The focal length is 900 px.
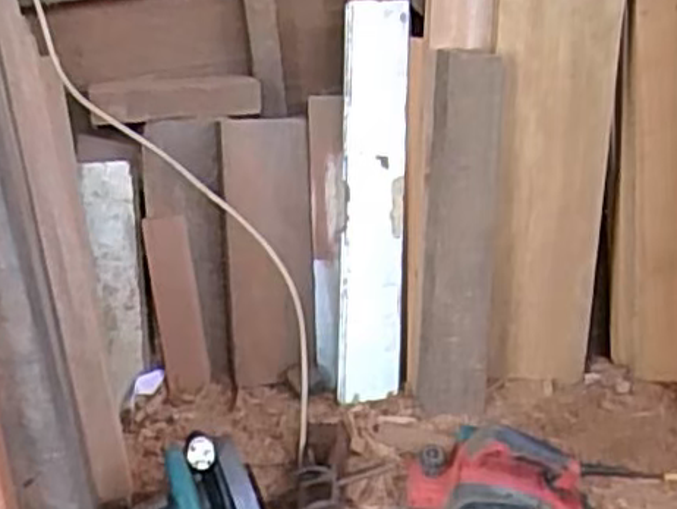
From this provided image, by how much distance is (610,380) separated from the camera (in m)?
1.666

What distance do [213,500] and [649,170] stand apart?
36.55 inches

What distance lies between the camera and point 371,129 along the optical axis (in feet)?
5.146

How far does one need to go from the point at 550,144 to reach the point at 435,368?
16.98 inches

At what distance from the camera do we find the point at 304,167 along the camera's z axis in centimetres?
164.3

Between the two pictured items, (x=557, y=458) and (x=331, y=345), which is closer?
(x=557, y=458)

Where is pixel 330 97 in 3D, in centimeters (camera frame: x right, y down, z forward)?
(-1.5, -28.1, 160.8)

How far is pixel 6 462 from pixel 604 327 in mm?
1143

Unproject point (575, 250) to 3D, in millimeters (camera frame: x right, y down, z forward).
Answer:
(413, -10, 1626)

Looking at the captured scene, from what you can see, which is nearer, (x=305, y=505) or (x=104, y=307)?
(x=305, y=505)

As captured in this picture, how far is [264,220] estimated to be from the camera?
5.431 ft

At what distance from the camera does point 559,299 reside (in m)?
1.644

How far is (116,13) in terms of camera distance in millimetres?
1519

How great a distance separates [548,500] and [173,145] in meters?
0.857

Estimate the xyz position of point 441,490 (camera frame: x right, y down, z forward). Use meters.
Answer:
(0.154, 0.354, 1.420)

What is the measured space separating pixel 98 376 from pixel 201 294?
0.361 m

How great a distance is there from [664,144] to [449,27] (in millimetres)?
429

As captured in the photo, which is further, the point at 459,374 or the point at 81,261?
the point at 459,374

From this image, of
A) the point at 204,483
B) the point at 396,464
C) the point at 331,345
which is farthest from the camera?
the point at 331,345

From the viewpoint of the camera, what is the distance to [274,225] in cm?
165.8

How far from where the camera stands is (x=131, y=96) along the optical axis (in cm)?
158.1

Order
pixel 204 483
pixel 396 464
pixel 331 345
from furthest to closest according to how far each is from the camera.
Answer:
pixel 331 345
pixel 396 464
pixel 204 483

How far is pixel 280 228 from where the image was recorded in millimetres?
1657
